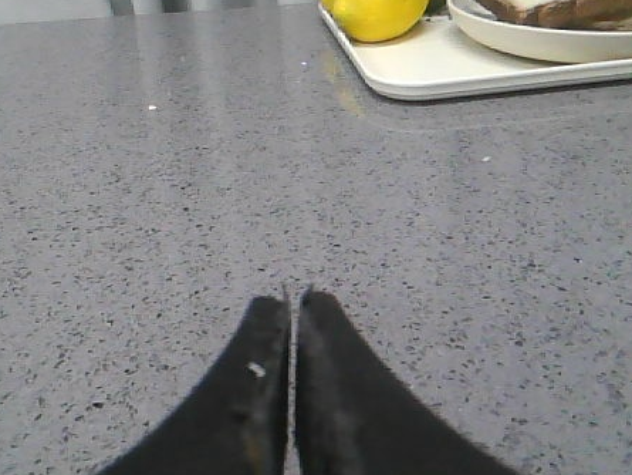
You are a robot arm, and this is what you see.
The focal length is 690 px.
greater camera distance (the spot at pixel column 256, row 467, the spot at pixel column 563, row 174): spot at pixel column 563, row 174
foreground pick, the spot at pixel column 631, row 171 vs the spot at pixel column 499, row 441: spot at pixel column 499, row 441
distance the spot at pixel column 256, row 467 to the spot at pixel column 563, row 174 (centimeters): 28.0
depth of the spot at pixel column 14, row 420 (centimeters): 20.9
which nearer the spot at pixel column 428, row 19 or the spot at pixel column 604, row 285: spot at pixel column 604, row 285
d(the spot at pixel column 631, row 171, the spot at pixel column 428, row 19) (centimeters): 30.3
